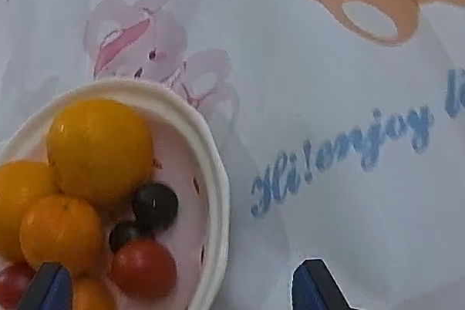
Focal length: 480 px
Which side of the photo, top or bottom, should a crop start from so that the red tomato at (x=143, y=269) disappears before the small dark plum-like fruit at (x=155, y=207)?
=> bottom
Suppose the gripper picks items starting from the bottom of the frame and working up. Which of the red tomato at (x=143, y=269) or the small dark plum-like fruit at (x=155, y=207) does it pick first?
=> the red tomato
